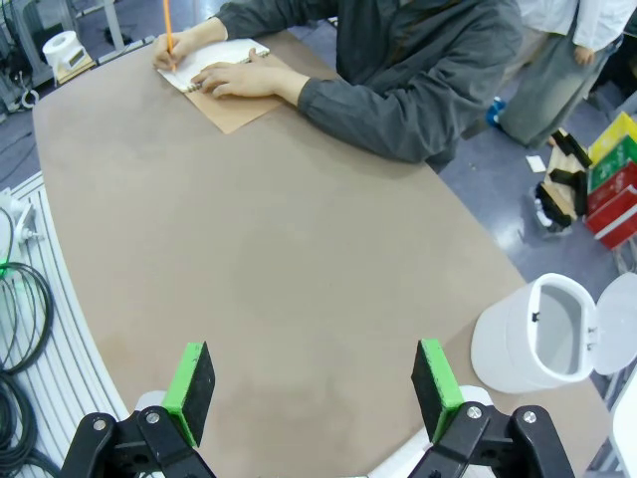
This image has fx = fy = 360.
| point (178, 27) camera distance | 2.05 m. |
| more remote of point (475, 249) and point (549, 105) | Point (549, 105). |
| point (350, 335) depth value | 0.46 m. |
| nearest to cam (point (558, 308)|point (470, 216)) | Point (558, 308). |
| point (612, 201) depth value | 1.54 m. |
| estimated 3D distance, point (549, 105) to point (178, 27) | 2.40 m. |
